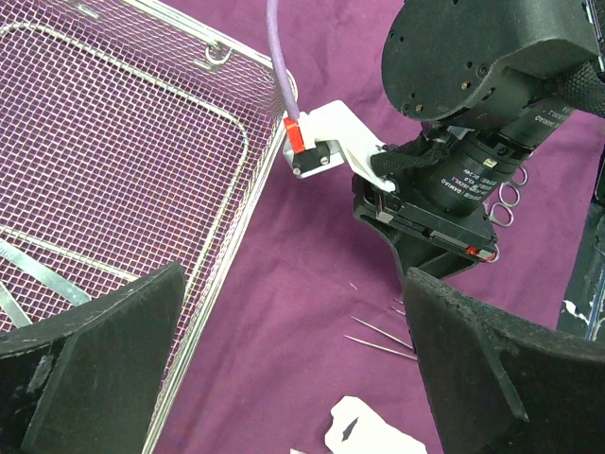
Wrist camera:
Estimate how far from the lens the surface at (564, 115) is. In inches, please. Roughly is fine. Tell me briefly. From the viewpoint of this photo, the surface at (564, 115) is 8 in away.
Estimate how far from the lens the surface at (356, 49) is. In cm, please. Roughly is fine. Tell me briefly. The distance between the lens and the surface at (356, 49) is 37 cm.
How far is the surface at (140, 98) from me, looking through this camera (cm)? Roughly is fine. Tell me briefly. Seen from the camera, the surface at (140, 98) lies at a depth of 30 cm.
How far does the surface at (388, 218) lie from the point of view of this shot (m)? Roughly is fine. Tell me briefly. The z-distance from the camera to the surface at (388, 218) is 0.24 m.
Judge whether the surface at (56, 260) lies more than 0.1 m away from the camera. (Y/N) Y
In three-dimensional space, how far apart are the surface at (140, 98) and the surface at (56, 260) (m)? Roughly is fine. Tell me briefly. Measured point to point, the surface at (140, 98) and the surface at (56, 260) are 0.14 m apart.
